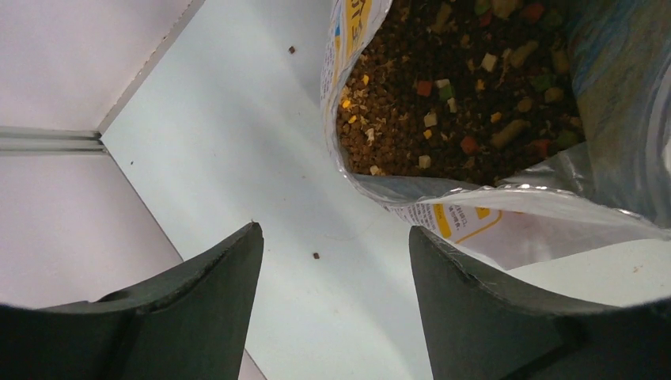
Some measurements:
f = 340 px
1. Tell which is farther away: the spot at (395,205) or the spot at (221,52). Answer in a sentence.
Looking at the spot at (395,205) and the spot at (221,52), the one further back is the spot at (221,52).
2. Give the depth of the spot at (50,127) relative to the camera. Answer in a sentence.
The depth at the spot at (50,127) is 53.3 cm.
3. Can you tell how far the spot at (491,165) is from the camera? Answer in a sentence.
The image puts the spot at (491,165) at a depth of 27.0 cm.
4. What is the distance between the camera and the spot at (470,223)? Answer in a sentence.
Relative to the camera, the spot at (470,223) sits at a depth of 21.3 cm.
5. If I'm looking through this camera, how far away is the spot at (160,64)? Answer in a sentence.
The camera is separated from the spot at (160,64) by 52.6 cm.
